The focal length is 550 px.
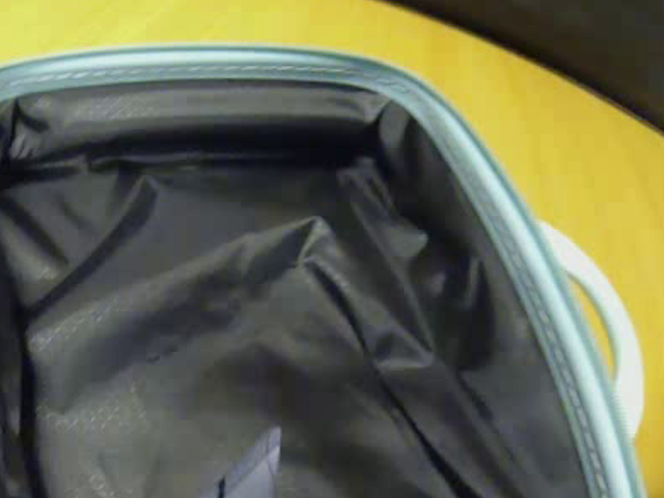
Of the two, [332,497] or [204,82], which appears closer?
[332,497]

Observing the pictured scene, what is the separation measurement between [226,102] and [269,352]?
0.13 metres

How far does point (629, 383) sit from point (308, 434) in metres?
0.15

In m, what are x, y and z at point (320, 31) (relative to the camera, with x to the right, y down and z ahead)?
(-0.001, -0.212, 0.431)

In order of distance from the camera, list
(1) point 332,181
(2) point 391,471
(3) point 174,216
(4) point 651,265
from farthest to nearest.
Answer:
(4) point 651,265 → (1) point 332,181 → (3) point 174,216 → (2) point 391,471

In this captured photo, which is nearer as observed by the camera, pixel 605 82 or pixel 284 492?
pixel 284 492

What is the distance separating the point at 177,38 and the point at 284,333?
28.2 cm

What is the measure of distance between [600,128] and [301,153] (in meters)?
0.37

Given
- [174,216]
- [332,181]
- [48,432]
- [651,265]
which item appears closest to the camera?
[48,432]

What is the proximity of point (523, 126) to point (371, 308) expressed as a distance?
28.2 cm

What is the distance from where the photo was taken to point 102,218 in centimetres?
22.4

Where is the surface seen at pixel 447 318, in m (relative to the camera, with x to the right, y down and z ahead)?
(0.052, 0.033, 0.238)

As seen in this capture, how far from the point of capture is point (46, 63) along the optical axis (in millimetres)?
198

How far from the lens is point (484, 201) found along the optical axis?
23.4 cm

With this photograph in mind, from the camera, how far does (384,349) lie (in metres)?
0.23

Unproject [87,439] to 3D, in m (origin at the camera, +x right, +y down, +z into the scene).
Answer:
(-0.085, 0.073, 0.163)

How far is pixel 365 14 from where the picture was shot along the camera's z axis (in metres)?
0.48

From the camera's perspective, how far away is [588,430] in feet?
0.56

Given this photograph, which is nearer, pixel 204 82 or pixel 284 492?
pixel 284 492

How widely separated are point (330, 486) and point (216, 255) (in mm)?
118

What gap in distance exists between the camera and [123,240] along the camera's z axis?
22.0 cm

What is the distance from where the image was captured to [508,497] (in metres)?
0.18

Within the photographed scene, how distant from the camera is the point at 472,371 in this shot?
217 millimetres
